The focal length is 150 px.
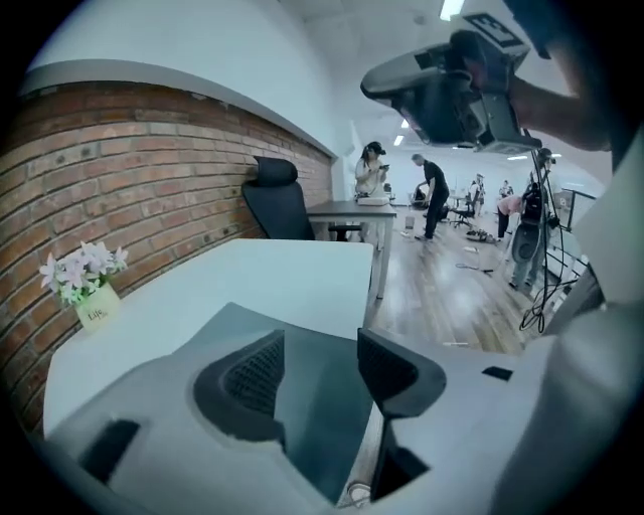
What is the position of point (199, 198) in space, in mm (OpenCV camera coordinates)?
(-515, -249, 520)

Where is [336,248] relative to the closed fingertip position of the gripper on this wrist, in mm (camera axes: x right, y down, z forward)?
(37, -78, 337)

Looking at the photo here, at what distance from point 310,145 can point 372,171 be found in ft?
3.02

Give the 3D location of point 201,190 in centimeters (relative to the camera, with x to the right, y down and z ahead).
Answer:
(-51.1, -28.6, 52.2)

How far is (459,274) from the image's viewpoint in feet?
4.84

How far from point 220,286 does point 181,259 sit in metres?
0.36

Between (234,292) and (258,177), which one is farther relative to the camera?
(258,177)

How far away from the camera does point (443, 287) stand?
1.32 metres

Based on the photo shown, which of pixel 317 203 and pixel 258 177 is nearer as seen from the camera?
pixel 258 177

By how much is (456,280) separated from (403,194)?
475.7 cm

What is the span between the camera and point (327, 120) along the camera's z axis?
1518 millimetres

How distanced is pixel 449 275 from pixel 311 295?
1.97m

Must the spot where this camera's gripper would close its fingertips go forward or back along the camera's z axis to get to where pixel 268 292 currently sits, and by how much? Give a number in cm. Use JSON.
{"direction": "forward", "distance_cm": 16.9}

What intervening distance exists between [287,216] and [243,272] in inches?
23.81

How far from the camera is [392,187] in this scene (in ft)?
16.62

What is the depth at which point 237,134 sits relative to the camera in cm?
62.8

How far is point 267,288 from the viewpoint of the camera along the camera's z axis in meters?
0.29

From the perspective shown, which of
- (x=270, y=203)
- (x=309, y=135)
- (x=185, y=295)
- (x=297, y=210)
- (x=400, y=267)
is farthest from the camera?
(x=400, y=267)

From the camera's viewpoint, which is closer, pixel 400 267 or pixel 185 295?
pixel 185 295

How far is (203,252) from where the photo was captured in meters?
0.57

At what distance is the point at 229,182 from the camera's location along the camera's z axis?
65.3 centimetres

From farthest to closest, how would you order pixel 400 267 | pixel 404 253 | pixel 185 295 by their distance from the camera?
pixel 404 253 → pixel 400 267 → pixel 185 295

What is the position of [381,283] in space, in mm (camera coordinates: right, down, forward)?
(525, 226, 1260)

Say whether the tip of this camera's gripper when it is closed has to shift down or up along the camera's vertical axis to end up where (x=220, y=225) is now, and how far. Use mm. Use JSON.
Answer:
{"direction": "up", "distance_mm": 203}

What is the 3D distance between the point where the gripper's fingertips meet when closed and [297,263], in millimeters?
284

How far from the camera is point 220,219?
636mm

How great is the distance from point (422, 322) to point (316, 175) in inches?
72.39
